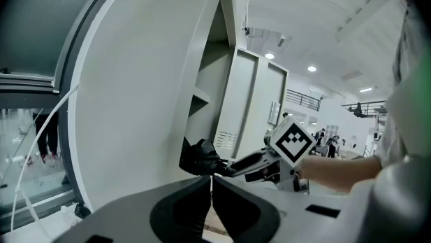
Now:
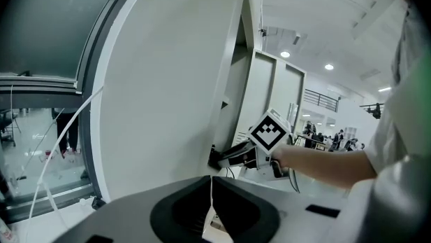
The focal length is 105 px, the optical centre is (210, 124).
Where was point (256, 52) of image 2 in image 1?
[238, 50]
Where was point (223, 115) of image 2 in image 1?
[202, 115]
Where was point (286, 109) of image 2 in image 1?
[268, 108]
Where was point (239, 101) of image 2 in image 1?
[220, 100]
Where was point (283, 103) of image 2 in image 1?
[265, 101]
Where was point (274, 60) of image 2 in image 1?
[257, 58]
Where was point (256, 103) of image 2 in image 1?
[237, 101]
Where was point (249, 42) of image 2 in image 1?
[231, 39]
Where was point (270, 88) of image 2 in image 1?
[252, 87]
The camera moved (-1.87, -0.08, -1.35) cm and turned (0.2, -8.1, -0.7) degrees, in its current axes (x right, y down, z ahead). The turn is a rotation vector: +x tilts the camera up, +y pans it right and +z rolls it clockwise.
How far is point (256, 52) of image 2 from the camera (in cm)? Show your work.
Same point in image 1: (238, 50)
Lens distortion: too large to triangulate
Depth by eye ≈ 33.0 cm
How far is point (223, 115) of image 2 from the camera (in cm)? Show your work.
Same point in image 1: (202, 115)
Lens distortion: small
With the camera's turn undone = (202, 115) rotated by (-0.2, 8.1, 0.7) degrees = (217, 115)
Disparity in x = 217 - 223 = -6 px, too small to triangulate
Depth by eye ≈ 40.2 cm
